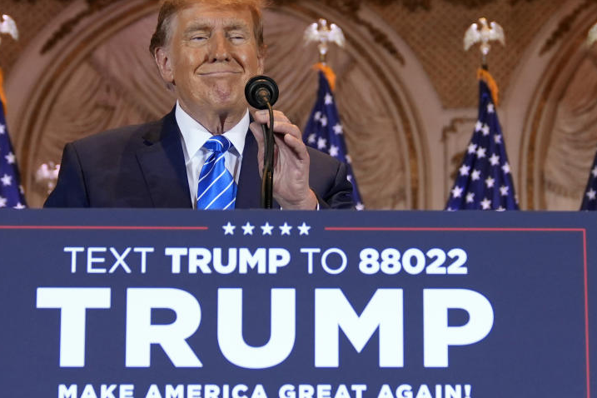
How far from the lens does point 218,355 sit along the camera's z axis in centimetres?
161

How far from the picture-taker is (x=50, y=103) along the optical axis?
8.51 metres

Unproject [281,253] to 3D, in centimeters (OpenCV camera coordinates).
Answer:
(-3, 8, 163)

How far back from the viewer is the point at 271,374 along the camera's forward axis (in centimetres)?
160

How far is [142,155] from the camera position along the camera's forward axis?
2238 millimetres

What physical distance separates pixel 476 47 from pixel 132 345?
742cm

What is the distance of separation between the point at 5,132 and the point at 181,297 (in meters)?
5.08

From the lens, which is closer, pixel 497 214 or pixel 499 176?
pixel 497 214

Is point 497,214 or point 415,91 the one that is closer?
point 497,214

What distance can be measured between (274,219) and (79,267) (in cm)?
30

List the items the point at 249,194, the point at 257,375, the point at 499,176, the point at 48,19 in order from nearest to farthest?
the point at 257,375 < the point at 249,194 < the point at 499,176 < the point at 48,19

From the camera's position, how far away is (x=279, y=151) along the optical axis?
6.40 feet

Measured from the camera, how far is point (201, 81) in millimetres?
2323

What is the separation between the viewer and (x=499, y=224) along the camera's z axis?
1.66 metres

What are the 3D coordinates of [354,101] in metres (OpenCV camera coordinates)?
(0.45, -0.79, 8.75)

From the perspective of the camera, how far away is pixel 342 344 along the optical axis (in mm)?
1623

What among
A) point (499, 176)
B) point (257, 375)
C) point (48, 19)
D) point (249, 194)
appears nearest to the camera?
point (257, 375)

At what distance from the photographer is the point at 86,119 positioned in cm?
862

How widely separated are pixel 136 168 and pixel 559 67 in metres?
6.72

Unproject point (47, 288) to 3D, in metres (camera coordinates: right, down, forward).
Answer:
(-0.37, 0.13, 1.61)

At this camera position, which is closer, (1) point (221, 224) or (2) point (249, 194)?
(1) point (221, 224)

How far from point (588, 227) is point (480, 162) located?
5.00 meters

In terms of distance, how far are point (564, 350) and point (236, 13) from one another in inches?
41.8
